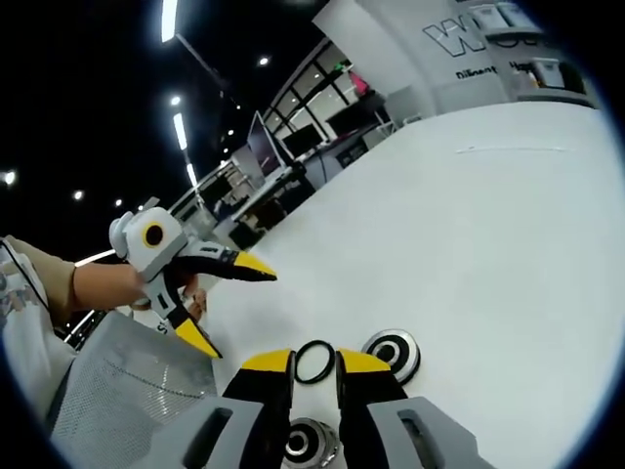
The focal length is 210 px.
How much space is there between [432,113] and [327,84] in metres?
1.805

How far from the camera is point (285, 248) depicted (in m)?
0.418

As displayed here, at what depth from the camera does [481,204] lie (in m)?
0.182

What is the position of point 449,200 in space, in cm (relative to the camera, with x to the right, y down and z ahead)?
(17.8, -6.2, 22.7)

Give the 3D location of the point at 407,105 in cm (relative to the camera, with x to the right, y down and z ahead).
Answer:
(94.6, -145.2, 158.3)

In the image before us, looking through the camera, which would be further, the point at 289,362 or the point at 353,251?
the point at 353,251

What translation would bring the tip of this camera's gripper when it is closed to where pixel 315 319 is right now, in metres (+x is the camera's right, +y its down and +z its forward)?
(-0.003, 0.014, 0.085)

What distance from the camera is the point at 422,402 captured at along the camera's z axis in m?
0.046

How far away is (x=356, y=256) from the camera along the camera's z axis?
257 mm

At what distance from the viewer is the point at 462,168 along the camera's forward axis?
0.862 feet

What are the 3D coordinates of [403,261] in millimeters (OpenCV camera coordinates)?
(93, 15, 202)

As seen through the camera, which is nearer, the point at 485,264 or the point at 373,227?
the point at 485,264

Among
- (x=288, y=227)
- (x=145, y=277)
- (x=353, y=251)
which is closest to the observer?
(x=145, y=277)

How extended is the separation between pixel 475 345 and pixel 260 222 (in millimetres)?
3102

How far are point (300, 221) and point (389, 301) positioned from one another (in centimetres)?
36.2

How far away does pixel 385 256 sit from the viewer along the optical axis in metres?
0.226

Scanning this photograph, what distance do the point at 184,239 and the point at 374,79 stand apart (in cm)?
241.8

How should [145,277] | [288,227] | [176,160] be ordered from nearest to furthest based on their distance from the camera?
1. [145,277]
2. [288,227]
3. [176,160]

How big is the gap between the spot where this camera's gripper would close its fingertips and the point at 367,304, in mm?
78

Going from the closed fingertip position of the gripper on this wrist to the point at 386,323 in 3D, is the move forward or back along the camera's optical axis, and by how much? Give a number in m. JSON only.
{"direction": "forward", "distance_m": 0.032}

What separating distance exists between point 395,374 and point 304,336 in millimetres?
114

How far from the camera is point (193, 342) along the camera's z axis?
14.2cm

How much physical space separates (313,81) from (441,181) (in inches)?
134.01

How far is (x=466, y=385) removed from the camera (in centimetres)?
7.9

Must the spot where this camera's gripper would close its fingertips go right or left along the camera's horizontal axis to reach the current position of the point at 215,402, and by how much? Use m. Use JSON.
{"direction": "left", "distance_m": 0.037}

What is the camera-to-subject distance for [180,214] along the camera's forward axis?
12.140 feet

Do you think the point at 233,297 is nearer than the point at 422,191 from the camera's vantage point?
No
